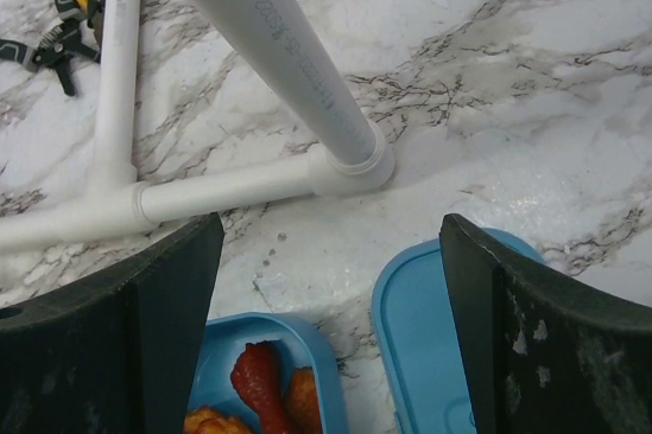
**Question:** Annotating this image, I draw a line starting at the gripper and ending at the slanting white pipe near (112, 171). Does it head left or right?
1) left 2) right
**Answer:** 1

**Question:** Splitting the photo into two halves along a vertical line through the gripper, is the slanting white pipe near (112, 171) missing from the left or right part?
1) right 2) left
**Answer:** 1

